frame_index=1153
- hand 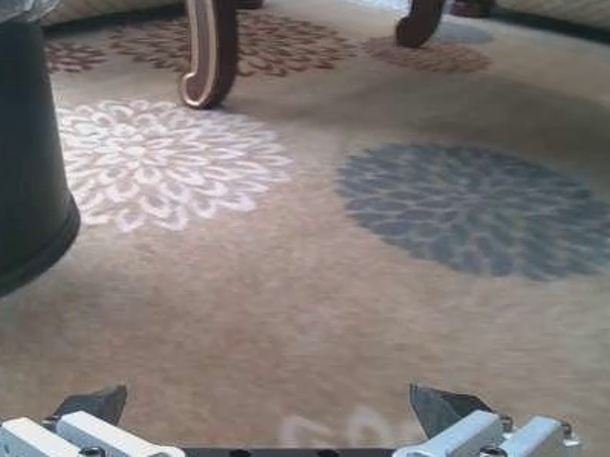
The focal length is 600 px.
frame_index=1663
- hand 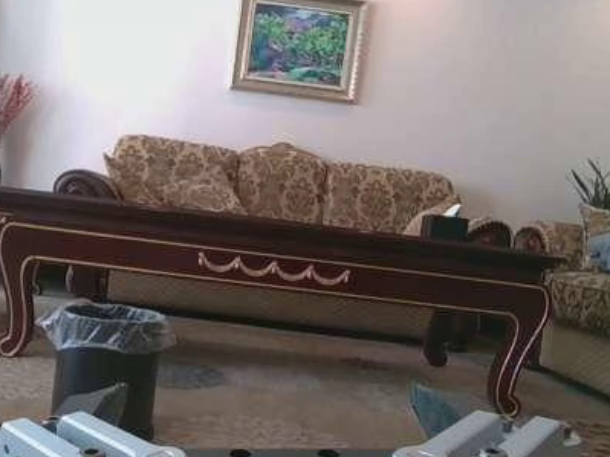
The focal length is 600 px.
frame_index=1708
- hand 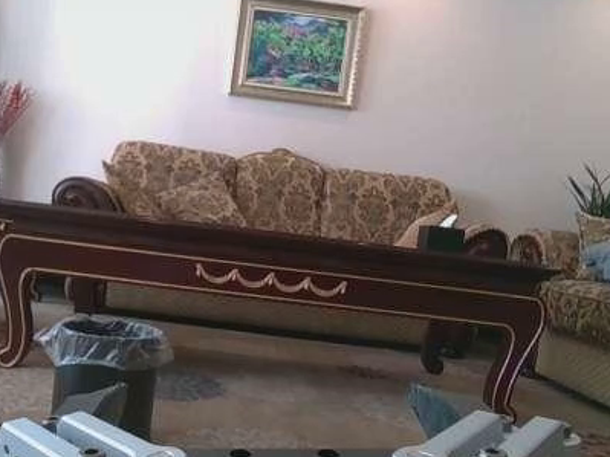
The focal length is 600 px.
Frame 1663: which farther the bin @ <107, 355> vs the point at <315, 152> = point at <315, 152>
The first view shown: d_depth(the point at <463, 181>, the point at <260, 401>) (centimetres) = 39.9
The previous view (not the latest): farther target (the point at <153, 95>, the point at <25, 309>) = point at <153, 95>
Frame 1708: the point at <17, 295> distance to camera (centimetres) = 171.9
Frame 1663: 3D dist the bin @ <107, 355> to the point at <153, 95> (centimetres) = 295.2
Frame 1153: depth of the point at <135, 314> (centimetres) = 55.1
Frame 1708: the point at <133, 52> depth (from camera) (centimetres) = 379.1
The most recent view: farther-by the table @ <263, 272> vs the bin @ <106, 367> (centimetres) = 66.3
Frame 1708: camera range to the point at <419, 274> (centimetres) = 182.9
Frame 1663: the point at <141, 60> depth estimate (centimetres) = 378.8
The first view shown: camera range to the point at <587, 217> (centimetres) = 81.8
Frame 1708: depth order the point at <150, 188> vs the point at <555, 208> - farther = point at <555, 208>
